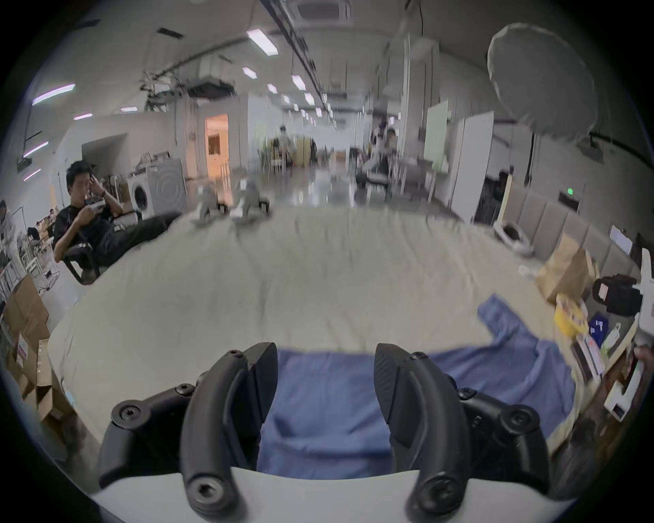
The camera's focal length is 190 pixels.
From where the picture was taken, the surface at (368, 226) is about 79.8 centimetres away.
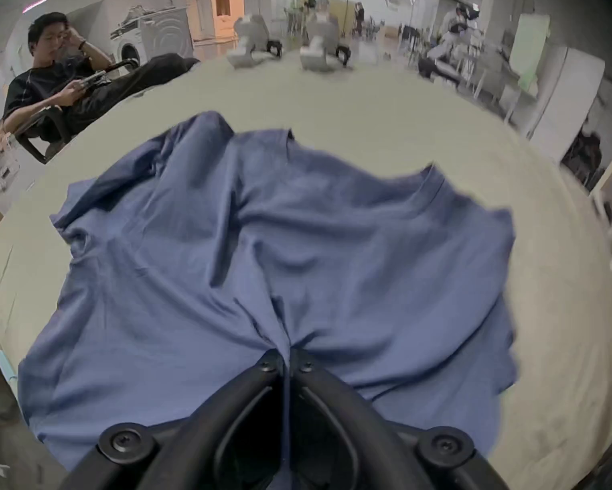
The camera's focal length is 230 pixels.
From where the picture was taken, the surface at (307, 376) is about 8.0 centimetres away.
